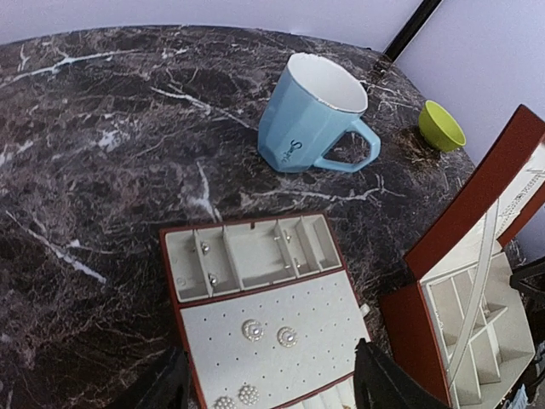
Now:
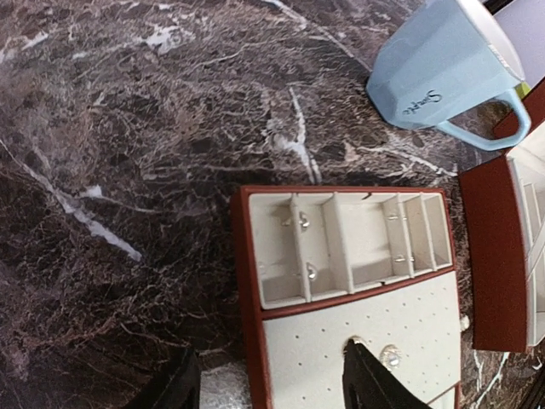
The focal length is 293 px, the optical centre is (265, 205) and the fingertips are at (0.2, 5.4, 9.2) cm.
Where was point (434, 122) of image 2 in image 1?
[308, 162]
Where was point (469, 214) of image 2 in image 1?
[368, 227]
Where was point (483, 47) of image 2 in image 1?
[311, 100]
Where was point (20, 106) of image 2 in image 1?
[22, 192]
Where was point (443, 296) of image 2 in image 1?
[335, 290]
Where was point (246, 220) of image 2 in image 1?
[164, 250]
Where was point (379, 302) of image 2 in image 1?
[269, 295]
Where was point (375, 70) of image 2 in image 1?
[259, 134]
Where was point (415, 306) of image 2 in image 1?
[305, 298]
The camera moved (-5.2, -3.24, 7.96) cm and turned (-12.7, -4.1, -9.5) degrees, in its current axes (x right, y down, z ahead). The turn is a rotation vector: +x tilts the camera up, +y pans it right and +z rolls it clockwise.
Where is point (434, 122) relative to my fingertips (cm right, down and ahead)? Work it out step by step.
Same point in image 1: (308, 162)
Lens distortion: too large to triangulate
Estimated depth ≈ 19.0 cm
Right of the camera ≈ 12.8 cm
Down from the camera ≈ -6.3 cm
Offset = (right, down, depth) − fingertips = (12.8, -6.3, 19.0) − (0.2, 5.4, 9.2) = (12.6, -11.7, 9.8) cm
Between the fingers? no
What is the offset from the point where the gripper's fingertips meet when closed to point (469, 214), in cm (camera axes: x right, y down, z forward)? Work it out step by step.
Same point in image 1: (368, 227)
Lens distortion: too large to triangulate
Estimated depth ≈ 22.6 cm
Right of the camera ≈ 19.0 cm
Down from the camera ≈ 0.8 cm
Offset = (right, down, depth) − fingertips = (19.0, 0.8, 22.6) − (0.2, 5.4, 9.2) = (18.8, -4.6, 13.4) cm
Between the fingers? no
